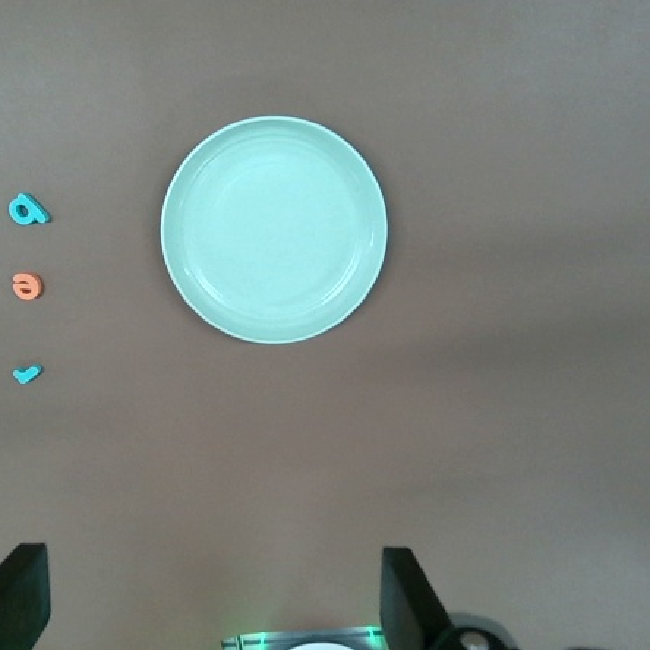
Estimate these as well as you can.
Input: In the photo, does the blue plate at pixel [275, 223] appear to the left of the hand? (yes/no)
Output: no
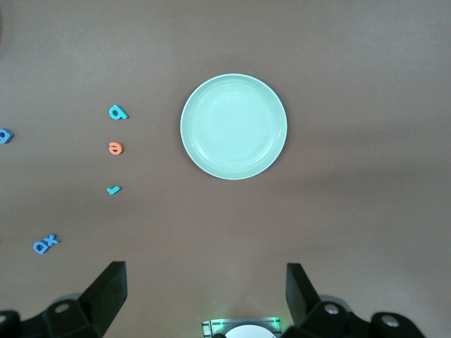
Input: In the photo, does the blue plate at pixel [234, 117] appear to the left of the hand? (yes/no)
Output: no
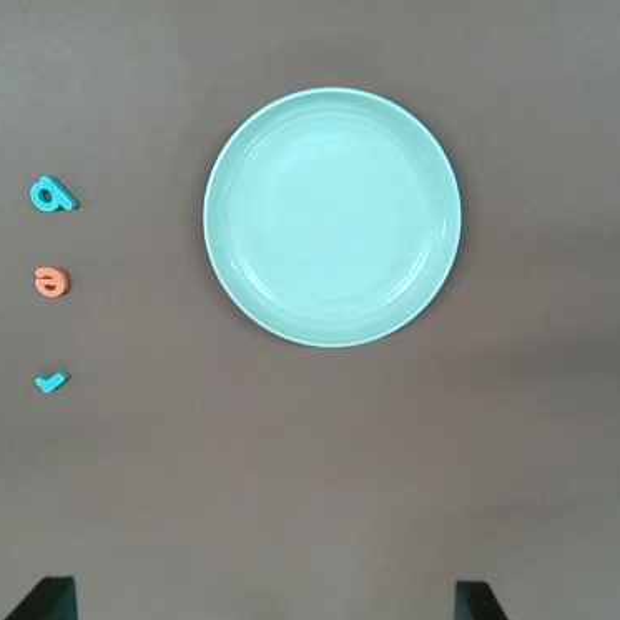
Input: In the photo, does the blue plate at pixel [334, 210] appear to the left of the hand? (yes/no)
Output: no
